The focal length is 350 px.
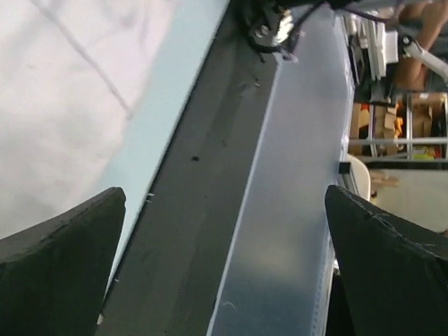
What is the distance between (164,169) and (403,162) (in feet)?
13.35

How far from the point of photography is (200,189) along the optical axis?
27.4 centimetres

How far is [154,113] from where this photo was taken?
0.23m

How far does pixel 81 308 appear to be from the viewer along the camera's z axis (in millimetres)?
108

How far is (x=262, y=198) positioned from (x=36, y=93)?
0.27 m

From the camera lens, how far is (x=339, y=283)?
2.515 ft

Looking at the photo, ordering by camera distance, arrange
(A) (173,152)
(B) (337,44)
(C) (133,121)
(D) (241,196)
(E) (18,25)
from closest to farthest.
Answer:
(E) (18,25) → (C) (133,121) → (A) (173,152) → (D) (241,196) → (B) (337,44)

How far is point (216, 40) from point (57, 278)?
0.24m

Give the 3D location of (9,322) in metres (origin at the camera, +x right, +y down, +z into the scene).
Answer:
(-0.044, 0.032, 0.073)

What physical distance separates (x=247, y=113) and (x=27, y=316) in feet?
0.94

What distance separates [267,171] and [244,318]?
0.15 m

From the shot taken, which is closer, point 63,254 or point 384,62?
point 63,254

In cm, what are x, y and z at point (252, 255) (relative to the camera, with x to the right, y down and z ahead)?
(2.9, 8.8, 36.1)

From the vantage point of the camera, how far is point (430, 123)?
3.51 meters

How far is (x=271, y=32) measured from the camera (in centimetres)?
35.9

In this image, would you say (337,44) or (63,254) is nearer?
(63,254)

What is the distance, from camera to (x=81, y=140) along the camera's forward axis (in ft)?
0.58

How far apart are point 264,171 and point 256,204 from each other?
0.129 feet

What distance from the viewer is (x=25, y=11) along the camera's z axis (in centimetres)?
14.6

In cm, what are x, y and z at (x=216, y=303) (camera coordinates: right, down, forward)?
(-0.6, 11.3, 29.8)

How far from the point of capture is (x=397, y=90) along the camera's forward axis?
1.51 m

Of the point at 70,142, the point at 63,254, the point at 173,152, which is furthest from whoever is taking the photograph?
the point at 173,152

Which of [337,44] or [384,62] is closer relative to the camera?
[337,44]
